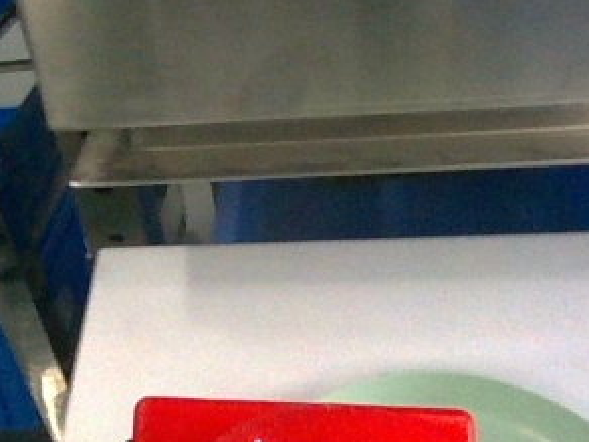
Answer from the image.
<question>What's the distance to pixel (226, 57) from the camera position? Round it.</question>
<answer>About 35 centimeters.</answer>
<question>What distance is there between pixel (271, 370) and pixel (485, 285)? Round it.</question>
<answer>About 13 centimeters.</answer>
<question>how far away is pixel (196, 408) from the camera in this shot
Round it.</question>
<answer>About 8 centimeters.</answer>
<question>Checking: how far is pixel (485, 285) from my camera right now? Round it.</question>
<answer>About 45 centimeters.</answer>
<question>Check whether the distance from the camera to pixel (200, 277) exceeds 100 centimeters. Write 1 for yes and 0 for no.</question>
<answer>0</answer>
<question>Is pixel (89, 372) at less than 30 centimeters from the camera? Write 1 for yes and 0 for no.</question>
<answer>0</answer>
